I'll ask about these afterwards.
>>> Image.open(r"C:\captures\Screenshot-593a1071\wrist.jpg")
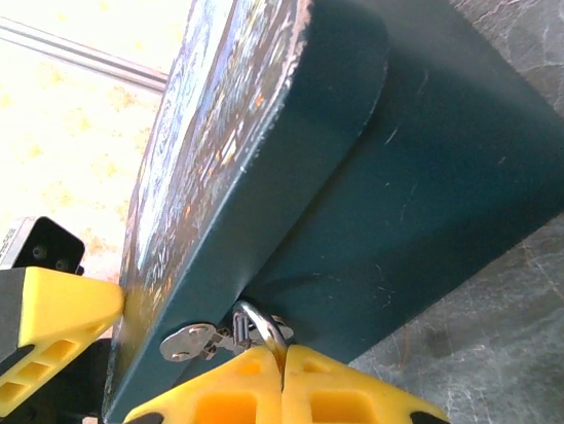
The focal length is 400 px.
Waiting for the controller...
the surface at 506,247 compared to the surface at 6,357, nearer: the surface at 506,247
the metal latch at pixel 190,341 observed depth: 4.0 inches
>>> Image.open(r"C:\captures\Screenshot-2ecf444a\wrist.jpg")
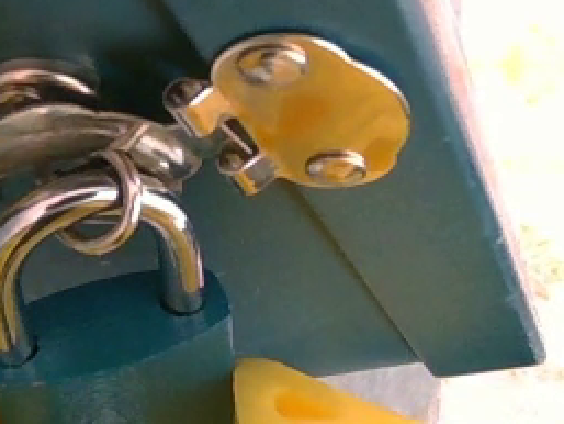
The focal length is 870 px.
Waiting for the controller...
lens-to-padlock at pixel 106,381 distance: 3.1 inches
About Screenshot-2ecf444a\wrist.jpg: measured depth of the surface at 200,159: 3.1 inches
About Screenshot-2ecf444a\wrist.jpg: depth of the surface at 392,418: 3.3 inches
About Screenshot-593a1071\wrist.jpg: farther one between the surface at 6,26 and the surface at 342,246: the surface at 6,26
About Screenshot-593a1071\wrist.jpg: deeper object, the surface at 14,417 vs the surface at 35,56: the surface at 35,56
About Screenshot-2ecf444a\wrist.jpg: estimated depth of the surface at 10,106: 2.8 inches
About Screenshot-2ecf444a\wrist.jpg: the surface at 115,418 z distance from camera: 3.1 inches
